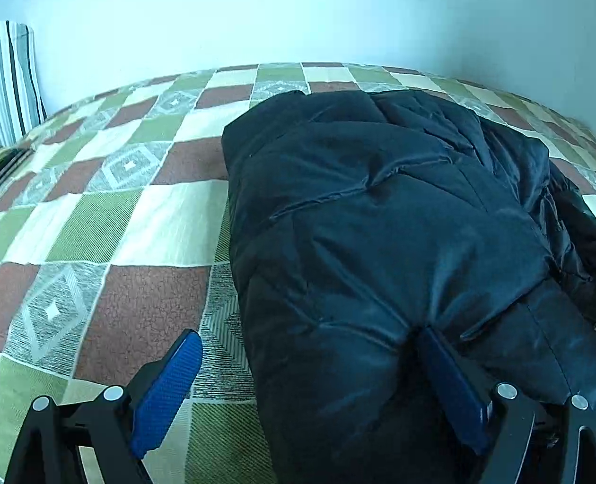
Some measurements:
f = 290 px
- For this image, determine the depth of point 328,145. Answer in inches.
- 6.5 inches.
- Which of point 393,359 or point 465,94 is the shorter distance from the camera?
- Point 393,359.
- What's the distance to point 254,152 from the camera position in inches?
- 7.9 inches.
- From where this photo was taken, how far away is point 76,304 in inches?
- 7.3 inches.
